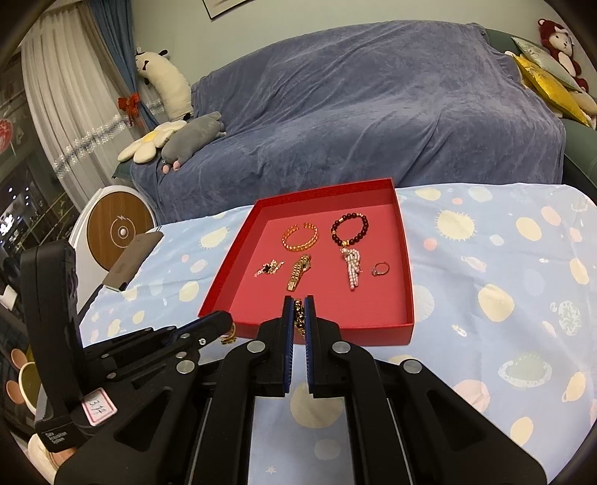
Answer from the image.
(1) the camera and the brown phone-like slab @ [133, 261] less than 80cm apart? (yes/no)
Solution: Yes.
(2) Does the camera see pixel [410, 289] from a shorter distance than pixel [198, 165]? (yes/no)
Solution: Yes.
(3) Pixel [135, 257] and pixel [288, 207]: which of them is farther from the lens?
Solution: Pixel [135, 257].
(4) Tell me how far into the scene pixel [173, 192] sits, measured from the camera. I need it in centimetres.
Solution: About 107.8cm.
